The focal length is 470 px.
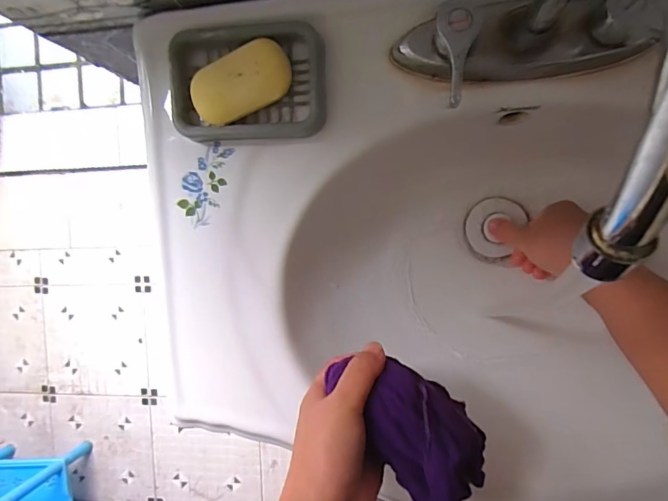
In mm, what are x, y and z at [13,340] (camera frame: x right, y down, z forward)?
(-871, 244, 1273)

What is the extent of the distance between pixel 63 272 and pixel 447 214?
1.125 metres

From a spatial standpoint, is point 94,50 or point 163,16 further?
point 94,50

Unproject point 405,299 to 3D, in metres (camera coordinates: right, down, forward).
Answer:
(0.069, 0.048, 0.455)

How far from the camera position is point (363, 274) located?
449mm

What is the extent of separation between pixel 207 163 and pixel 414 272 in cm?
22.3

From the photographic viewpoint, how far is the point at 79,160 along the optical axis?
1.263 meters

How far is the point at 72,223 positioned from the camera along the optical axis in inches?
48.32

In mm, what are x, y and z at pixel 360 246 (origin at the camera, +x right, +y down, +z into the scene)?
(26, -4, 455)

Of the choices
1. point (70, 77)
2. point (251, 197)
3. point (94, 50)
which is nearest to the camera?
point (251, 197)

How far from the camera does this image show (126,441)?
125.3 cm

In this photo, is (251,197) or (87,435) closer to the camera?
(251,197)

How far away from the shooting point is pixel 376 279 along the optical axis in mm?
453

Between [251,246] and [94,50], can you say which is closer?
[251,246]

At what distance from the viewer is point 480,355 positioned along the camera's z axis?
436mm

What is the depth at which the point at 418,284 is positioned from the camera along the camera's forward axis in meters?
0.464

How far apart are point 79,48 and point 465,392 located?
1.582 feet

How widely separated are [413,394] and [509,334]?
0.189 m

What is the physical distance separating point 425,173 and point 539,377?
0.217 meters

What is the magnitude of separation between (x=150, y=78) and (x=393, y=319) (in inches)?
11.71

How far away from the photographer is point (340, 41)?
0.362 m

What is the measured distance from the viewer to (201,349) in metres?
0.393

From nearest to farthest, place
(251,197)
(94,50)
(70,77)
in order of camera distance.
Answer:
(251,197) < (94,50) < (70,77)
